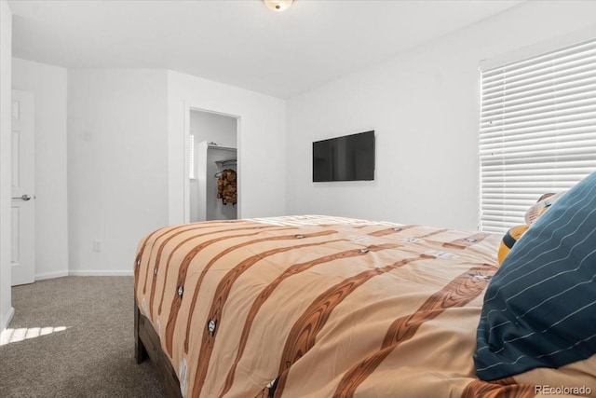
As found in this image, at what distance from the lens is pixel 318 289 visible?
69cm

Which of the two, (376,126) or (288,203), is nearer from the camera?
(376,126)

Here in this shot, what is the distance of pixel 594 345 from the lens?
374mm

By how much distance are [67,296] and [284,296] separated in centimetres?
298

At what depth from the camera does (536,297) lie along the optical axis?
43cm

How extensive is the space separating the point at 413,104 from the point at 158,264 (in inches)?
110

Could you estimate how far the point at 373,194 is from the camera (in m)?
3.46

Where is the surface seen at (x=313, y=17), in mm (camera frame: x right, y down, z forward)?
(133, -1571, 2566)

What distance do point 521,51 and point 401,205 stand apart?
1623 mm

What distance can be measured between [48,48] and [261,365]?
13.0 feet

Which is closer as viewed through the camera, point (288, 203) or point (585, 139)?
point (585, 139)

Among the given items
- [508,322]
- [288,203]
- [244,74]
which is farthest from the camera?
[288,203]

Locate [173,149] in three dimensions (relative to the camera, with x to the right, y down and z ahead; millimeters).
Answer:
(-1547, -614, 3691)

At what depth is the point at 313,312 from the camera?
2.08ft

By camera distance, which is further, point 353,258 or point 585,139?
point 585,139

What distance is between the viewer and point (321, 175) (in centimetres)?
410

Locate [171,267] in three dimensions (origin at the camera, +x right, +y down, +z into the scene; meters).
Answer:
(-0.51, 0.27, 1.19)

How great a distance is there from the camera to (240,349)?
2.39 ft

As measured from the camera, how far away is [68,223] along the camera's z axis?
11.6ft

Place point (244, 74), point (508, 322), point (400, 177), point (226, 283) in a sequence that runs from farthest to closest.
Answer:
point (244, 74)
point (400, 177)
point (226, 283)
point (508, 322)

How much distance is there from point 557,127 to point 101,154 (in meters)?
4.49

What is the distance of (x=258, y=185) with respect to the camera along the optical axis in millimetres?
4492

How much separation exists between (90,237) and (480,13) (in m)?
4.61
